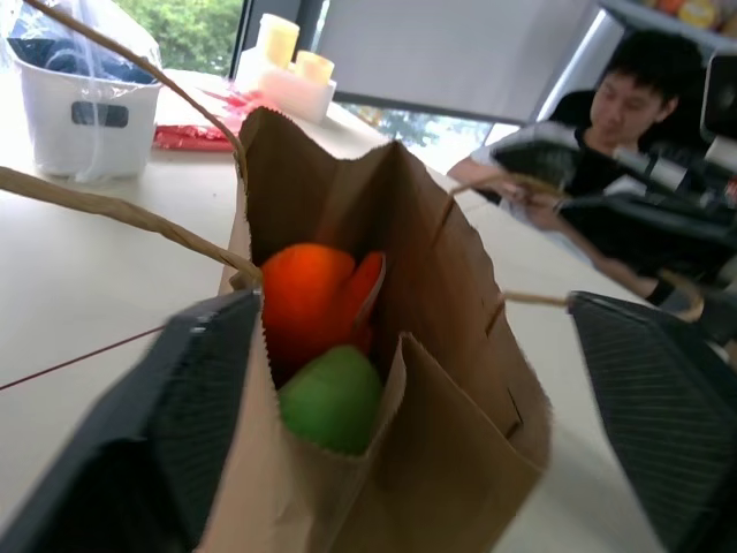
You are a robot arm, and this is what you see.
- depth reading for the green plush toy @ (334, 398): 18.4 cm.
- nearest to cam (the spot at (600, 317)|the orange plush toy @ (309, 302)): The spot at (600, 317).
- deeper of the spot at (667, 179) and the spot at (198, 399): The spot at (667, 179).
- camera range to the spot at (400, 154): 26.6 cm.
